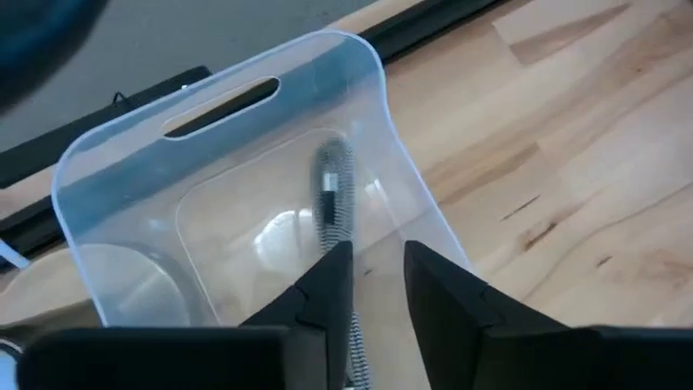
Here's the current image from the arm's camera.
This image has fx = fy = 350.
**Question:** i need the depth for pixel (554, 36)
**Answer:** about 0.242 m

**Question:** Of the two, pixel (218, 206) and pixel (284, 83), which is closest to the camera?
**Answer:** pixel (284, 83)

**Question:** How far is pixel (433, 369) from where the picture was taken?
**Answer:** about 0.081 m

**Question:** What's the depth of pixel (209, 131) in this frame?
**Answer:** about 0.173 m

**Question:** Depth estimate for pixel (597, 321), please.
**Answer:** about 0.213 m

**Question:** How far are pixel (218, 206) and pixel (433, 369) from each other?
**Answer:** about 0.166 m

